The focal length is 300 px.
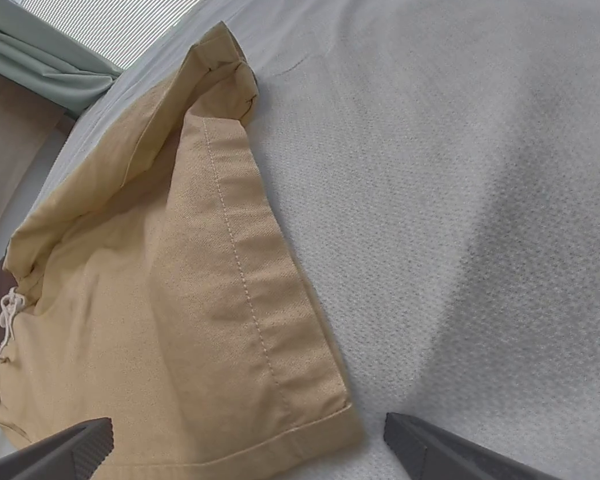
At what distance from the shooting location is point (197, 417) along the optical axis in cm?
8.5

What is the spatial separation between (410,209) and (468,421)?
6.6 centimetres

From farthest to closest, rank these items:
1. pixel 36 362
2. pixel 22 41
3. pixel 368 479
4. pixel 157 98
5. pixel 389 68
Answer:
pixel 22 41, pixel 36 362, pixel 157 98, pixel 389 68, pixel 368 479

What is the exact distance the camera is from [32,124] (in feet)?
2.99

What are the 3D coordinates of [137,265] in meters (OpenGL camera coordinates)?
(-0.108, -0.016, -0.179)

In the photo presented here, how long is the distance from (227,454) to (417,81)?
6.53 inches

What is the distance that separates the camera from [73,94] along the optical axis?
94.4cm

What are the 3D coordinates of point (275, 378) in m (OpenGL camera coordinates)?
(-0.007, -0.042, -0.083)

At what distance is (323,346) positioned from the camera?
90 mm

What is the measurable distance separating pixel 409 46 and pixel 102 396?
260mm

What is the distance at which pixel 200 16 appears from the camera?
59.2 cm

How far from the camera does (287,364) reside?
0.09 metres

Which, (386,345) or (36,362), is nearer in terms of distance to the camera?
(386,345)

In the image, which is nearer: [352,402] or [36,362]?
[352,402]

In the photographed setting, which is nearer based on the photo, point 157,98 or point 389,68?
point 389,68

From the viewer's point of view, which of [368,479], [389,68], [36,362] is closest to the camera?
[368,479]

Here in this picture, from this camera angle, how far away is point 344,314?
0.09 metres

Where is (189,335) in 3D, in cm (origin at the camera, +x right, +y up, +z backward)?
(-3.8, -3.3, -9.4)

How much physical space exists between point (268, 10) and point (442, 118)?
310 mm

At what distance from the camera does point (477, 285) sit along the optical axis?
7.7cm

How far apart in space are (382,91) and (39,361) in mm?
335

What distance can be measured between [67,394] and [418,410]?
219mm

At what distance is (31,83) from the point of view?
83.4 centimetres
